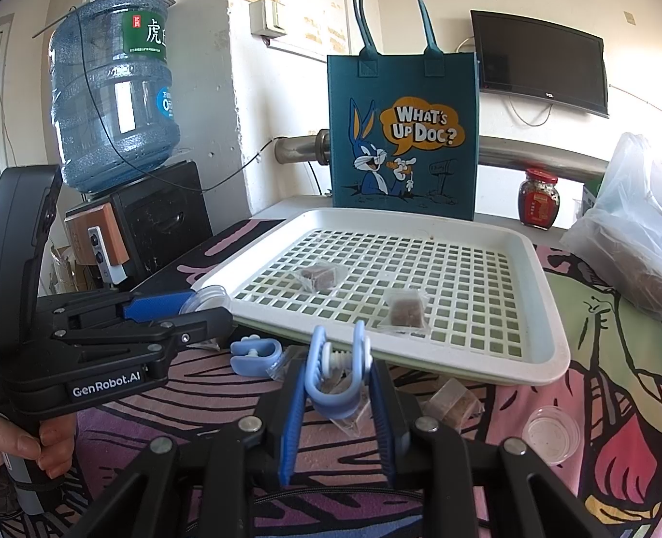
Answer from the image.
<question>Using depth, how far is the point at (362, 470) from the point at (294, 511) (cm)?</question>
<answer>4.5 cm</answer>
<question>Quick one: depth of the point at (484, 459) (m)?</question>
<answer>0.062 m</answer>
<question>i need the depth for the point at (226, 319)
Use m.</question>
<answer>0.176 m</answer>
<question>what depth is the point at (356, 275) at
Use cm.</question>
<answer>30.5 cm</answer>
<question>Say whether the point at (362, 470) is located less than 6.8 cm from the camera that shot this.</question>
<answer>no</answer>
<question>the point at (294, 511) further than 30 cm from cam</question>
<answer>no</answer>
